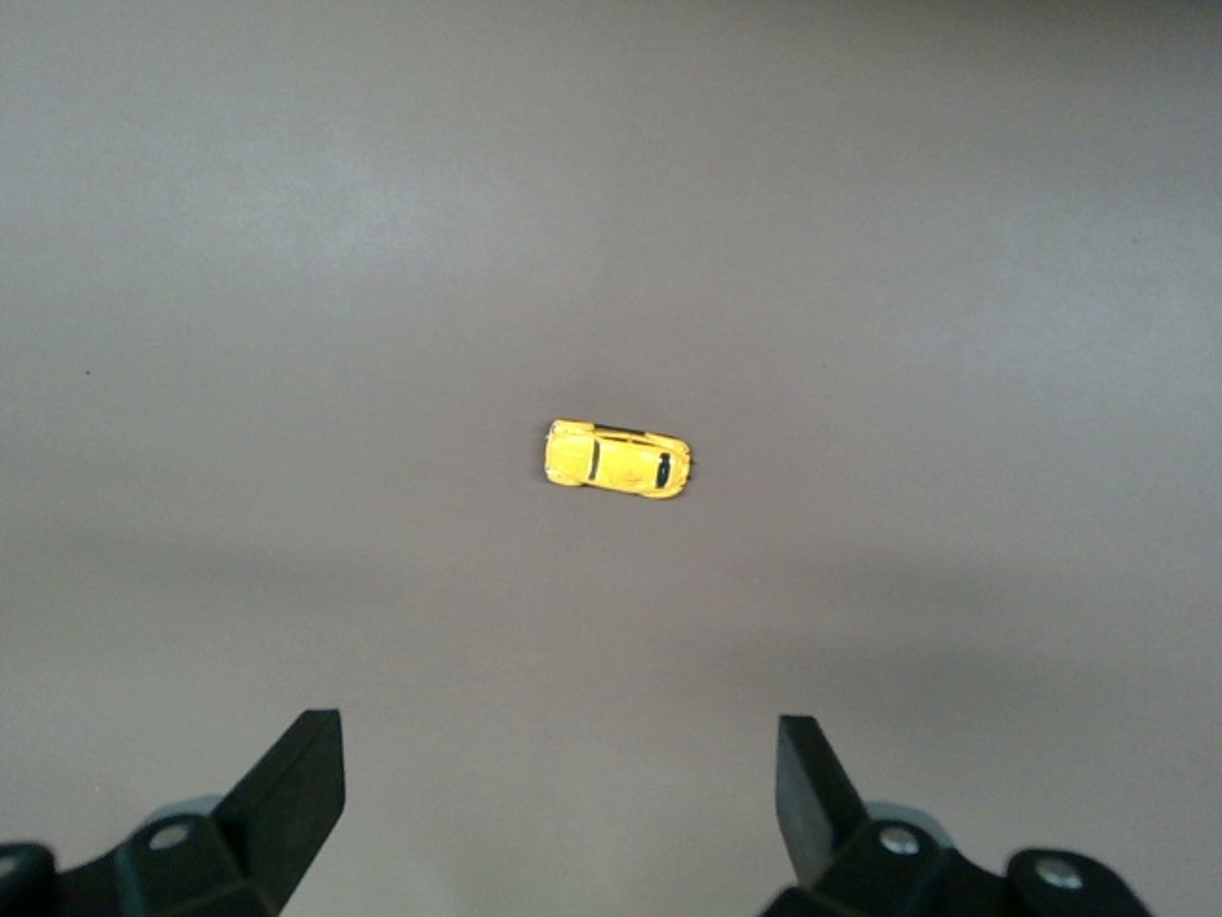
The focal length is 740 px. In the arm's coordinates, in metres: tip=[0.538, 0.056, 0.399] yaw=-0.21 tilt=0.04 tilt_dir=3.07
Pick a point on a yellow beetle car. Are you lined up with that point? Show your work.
Yellow beetle car: pixel (638, 463)
Where the gripper would land: (615, 483)
Offset right in the image ≈ 0.016 m
Offset up in the image ≈ 0.015 m
Image right, in the arm's axes = (cos(yaw), sin(yaw)) = (cos(-0.21), sin(-0.21)) = (0.978, -0.208)
Image up, in the arm's axes = (-sin(yaw), cos(yaw)) = (0.208, 0.978)
Move = offset right * image right + offset up * image up = 0.016 * (0.978, -0.208) + 0.015 * (0.208, 0.978) = (0.019, 0.011) m
New position = tip + move = (0.538, 0.056) + (0.019, 0.011) = (0.557, 0.067) m
Length of the move = sqrt(0.019^2 + 0.011^2) = 0.022 m
Lined up (within 0.02 m)? 0.022 >= 0.02, so no
